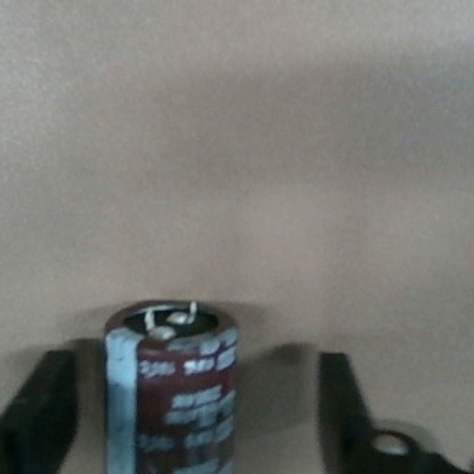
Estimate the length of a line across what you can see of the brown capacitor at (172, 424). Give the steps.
Real size ≈ 2.8 cm
Opposite edges: (106, 424), (235, 424)
Size in pixels = 235 − 106 = 129 px
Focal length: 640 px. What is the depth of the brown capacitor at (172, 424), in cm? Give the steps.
Depth = focal length × real size / size in pixels = 640 × 2.8 / 129 = 13.9 cm
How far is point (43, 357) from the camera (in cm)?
15.3
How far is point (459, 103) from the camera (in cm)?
15.7
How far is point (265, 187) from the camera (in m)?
0.158
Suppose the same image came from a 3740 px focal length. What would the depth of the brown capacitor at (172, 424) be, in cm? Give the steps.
Depth = focal length × real size / size in pixels = 3740 × 2.8 / 129 = 81.2 cm
